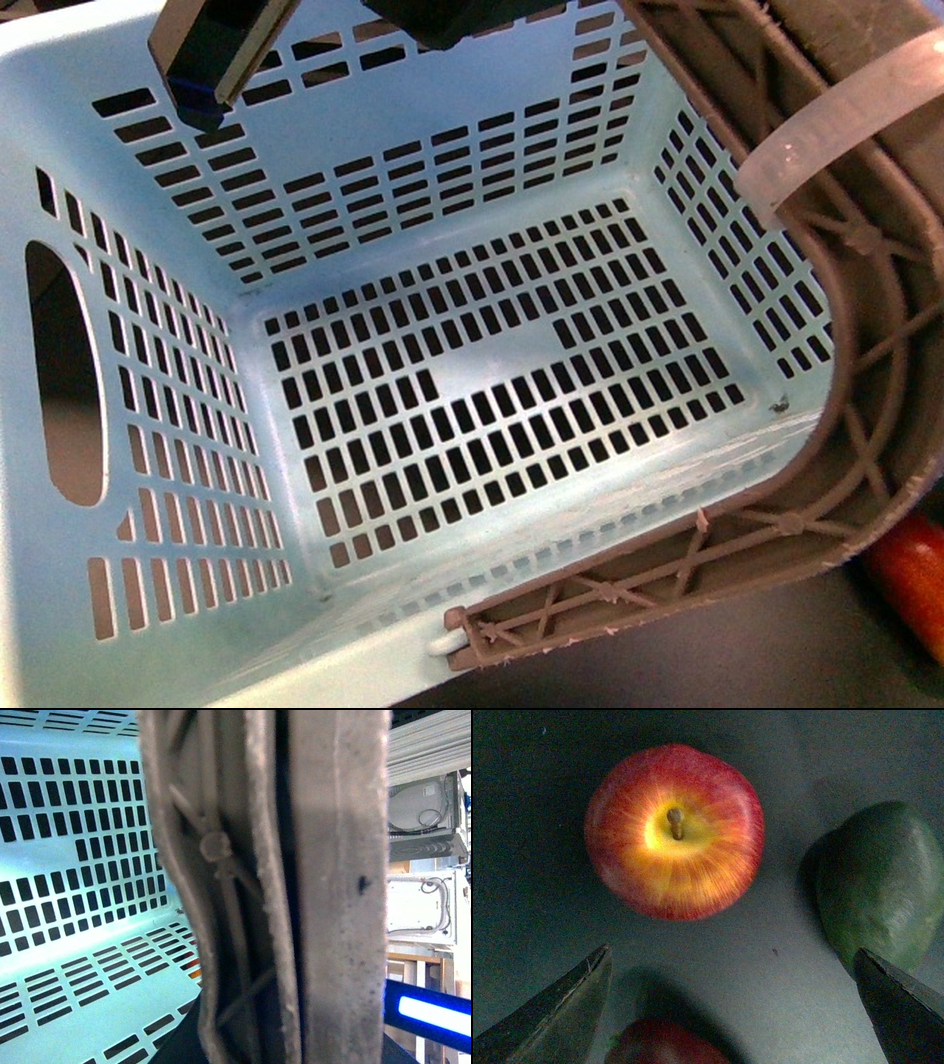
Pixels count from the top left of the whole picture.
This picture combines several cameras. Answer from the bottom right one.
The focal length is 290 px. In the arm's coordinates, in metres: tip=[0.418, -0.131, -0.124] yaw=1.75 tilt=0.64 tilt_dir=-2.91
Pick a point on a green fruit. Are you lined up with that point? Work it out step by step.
Green fruit: pixel (882, 883)
Spot straight below the gripper: (725, 942)
Gap right in the image ≈ 0.068 m
Gap up in the image ≈ 0.030 m
Image right, in the arm's axes = (cos(yaw), sin(yaw)) = (cos(1.75), sin(1.75)) = (-0.178, 0.984)
Image up, in the arm's axes = (-sin(yaw), cos(yaw)) = (-0.984, -0.178)
Move = gap right · image right + gap up · image up = 0.068 · (-0.178, 0.984) + 0.030 · (-0.984, -0.178) = (-0.042, 0.062) m
Target = tip + move = (0.418, -0.131) + (-0.042, 0.062) = (0.376, -0.069) m
Length of the move = √((-0.042)² + 0.062²) = 0.075 m
Lined up (within 0.02 m)? 0.075 ≥ 0.02, so no
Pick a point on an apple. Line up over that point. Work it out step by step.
Apple: pixel (673, 832)
Spot straight below the gripper: (725, 942)
Gap right in the image ≈ -0.024 m
Gap up in the image ≈ 0.049 m
Image right, in the arm's axes = (cos(yaw), sin(yaw)) = (cos(1.75), sin(1.75)) = (-0.178, 0.984)
Image up, in the arm's axes = (-sin(yaw), cos(yaw)) = (-0.984, -0.178)
Move = gap right · image right + gap up · image up = -0.024 · (-0.178, 0.984) + 0.049 · (-0.984, -0.178) = (-0.044, -0.032) m
Target = tip + move = (0.418, -0.131) + (-0.044, -0.032) = (0.374, -0.163) m
Length of the move = √((-0.044)² + (-0.032)²) = 0.054 m
Lined up before moving (within 0.02 m)? 0.054 ≥ 0.02, so no
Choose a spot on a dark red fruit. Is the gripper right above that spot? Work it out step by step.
Dark red fruit: pixel (661, 1043)
Spot straight below the gripper: (725, 942)
Gap right in the image ≈ -0.032 m
Gap up in the image ≈ -0.050 m
Image right, in the arm's axes = (cos(yaw), sin(yaw)) = (cos(1.75), sin(1.75)) = (-0.178, 0.984)
Image up, in the arm's axes = (-sin(yaw), cos(yaw)) = (-0.984, -0.178)
Move = gap right · image right + gap up · image up = -0.032 · (-0.178, 0.984) + (-0.050) · (-0.984, -0.178) = (0.055, -0.023) m
Target = tip + move = (0.418, -0.131) + (0.055, -0.023) = (0.473, -0.154) m
Length of the move = √(0.055² + (-0.023)²) = 0.060 m
Lined up (within 0.02 m)? 0.060 ≥ 0.02, so no
